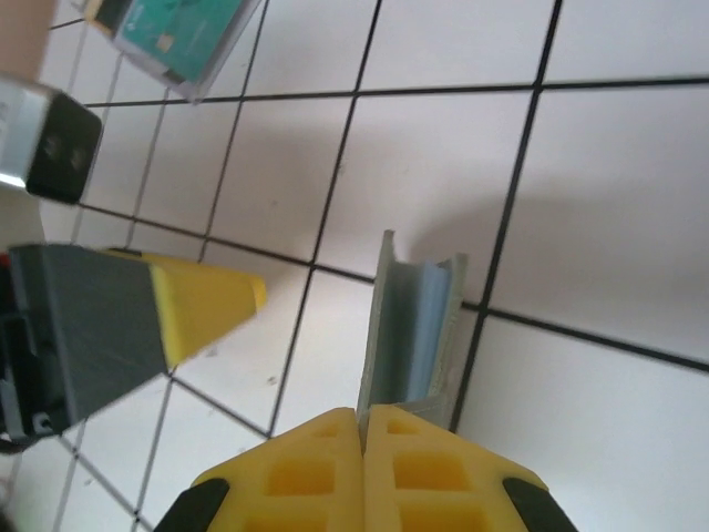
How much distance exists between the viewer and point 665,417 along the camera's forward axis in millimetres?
149

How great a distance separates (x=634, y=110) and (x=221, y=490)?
190 millimetres

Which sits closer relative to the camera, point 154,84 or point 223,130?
point 223,130

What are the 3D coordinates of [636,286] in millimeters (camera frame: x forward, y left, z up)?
(159, -104, -6)

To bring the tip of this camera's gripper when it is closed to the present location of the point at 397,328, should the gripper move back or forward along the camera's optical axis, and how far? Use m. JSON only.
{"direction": "forward", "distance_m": 0.089}

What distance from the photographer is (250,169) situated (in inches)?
11.32

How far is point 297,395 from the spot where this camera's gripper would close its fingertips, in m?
0.154

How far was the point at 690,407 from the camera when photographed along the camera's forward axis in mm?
146

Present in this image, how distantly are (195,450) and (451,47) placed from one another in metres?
0.280

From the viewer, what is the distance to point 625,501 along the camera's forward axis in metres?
0.152

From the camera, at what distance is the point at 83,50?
0.469 m

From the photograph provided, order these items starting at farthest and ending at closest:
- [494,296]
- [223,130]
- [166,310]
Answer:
[223,130]
[494,296]
[166,310]

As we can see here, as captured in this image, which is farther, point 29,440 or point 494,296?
point 494,296

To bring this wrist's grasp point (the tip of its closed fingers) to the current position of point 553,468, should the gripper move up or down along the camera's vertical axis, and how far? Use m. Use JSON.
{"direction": "down", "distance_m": 0.041}

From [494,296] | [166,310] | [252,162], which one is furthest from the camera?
[252,162]

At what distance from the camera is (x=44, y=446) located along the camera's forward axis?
1.293 ft

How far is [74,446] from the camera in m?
0.365

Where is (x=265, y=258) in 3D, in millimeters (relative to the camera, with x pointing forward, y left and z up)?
(269, 54, 7)

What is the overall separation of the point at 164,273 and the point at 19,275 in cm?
4.6

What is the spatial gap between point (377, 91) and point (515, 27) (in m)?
0.074

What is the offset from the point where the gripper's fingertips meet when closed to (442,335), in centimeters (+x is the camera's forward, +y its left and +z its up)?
(8.6, -3.4, 0.8)

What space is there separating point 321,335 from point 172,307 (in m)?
0.104

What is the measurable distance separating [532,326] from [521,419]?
0.038 meters

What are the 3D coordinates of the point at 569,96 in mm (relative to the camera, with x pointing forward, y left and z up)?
(181, -90, 73)

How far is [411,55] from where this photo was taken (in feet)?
0.751

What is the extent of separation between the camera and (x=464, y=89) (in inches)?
8.25

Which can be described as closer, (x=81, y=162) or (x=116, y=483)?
(x=81, y=162)
